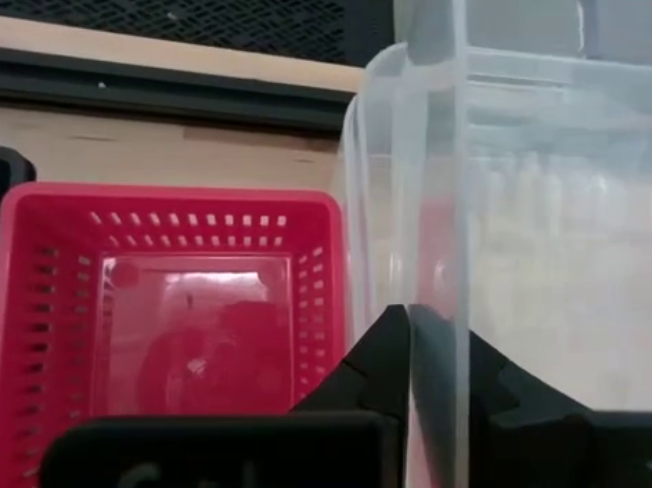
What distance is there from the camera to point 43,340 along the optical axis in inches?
6.74

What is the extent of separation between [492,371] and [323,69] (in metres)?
0.217

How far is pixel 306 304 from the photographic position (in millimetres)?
205

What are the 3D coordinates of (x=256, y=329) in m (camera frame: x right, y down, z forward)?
(-0.032, 0.041, 0.218)

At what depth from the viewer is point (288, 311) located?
222 millimetres

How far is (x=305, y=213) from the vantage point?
182 millimetres

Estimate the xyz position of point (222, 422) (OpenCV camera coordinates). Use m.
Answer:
(-0.008, 0.014, 0.036)

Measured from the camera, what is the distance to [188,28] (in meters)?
0.535

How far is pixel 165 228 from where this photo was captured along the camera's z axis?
7.55 inches

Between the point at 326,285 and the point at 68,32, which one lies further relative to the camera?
the point at 68,32

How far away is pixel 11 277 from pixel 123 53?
0.433 ft

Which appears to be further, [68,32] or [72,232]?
[68,32]

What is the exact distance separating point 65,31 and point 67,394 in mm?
172

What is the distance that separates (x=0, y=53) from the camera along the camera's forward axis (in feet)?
0.709

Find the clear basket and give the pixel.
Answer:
(586, 271)

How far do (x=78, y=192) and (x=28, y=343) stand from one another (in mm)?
55

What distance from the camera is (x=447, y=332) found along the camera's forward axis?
0.247 feet
